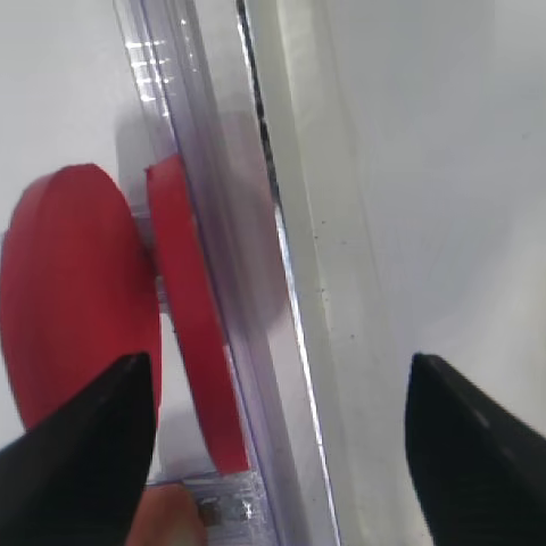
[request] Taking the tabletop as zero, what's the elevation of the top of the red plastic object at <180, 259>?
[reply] 0.079 meters
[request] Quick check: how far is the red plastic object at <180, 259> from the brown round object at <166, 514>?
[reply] 0.115 meters
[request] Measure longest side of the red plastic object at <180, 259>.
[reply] 0.073 meters
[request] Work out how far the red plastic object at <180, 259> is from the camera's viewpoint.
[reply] 0.113 meters
